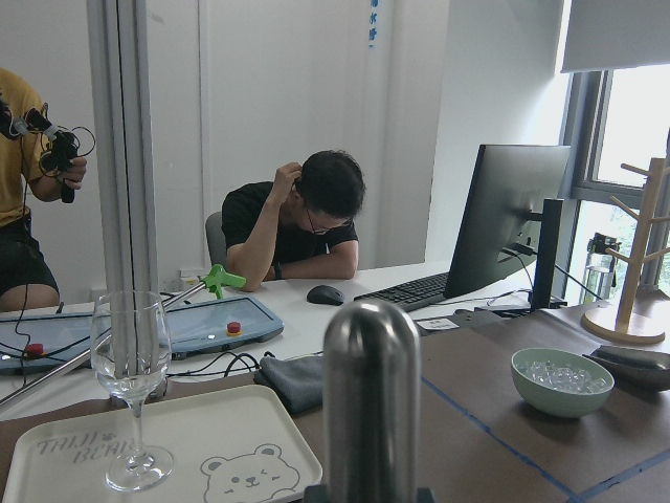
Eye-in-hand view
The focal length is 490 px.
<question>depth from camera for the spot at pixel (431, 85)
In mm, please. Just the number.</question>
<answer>2304</answer>
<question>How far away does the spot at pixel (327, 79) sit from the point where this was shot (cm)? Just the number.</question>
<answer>272.9</answer>
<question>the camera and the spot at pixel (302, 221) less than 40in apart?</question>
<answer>no</answer>
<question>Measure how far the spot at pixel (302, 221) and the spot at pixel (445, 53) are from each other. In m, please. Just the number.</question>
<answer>1.310</answer>
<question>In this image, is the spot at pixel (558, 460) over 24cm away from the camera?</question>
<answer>yes</answer>
